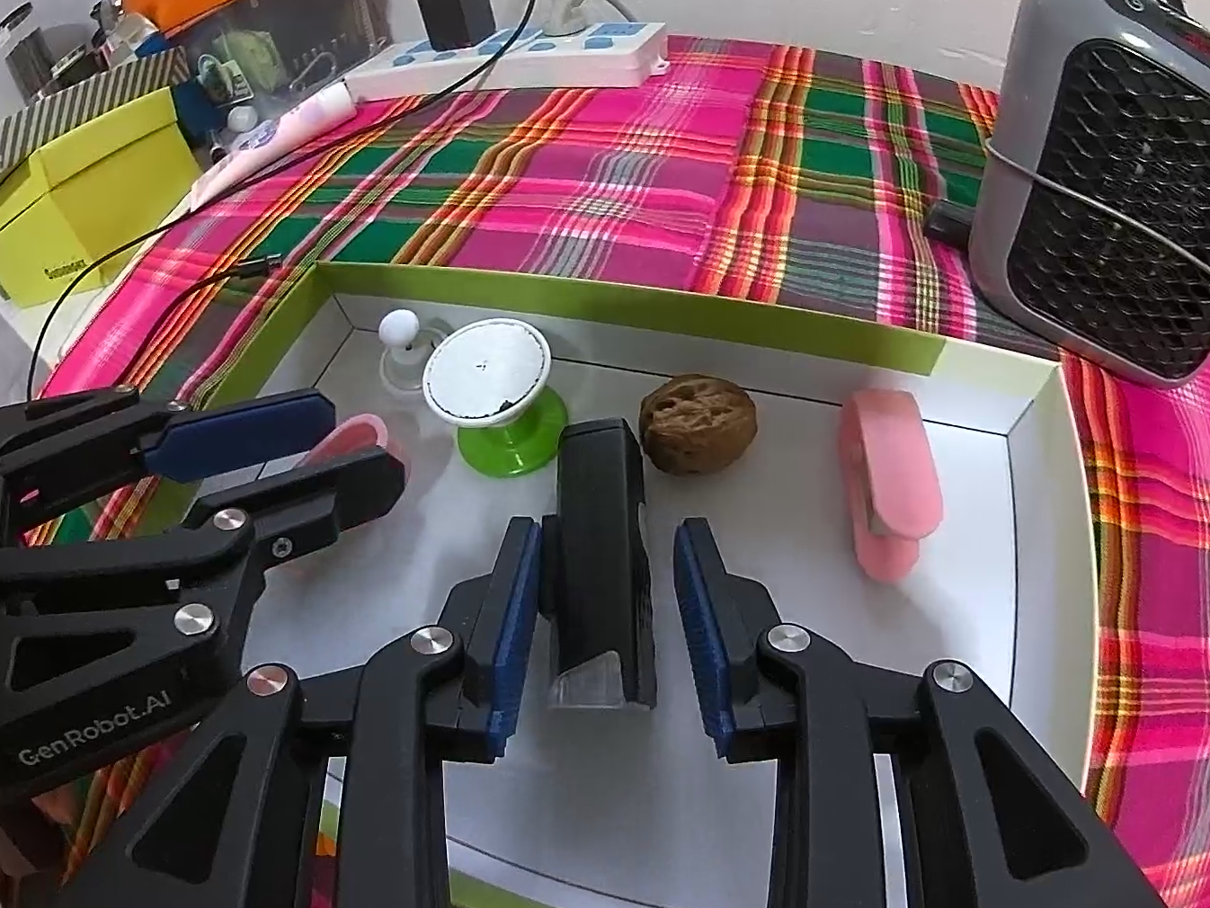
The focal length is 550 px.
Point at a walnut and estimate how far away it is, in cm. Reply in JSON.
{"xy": [698, 422], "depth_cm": 12.9}
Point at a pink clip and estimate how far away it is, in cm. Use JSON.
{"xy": [894, 488], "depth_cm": 11.1}
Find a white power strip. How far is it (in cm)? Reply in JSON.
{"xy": [609, 54], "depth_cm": 29.4}
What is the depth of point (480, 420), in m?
0.128
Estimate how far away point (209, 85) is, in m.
0.403
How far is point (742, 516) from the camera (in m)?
0.137
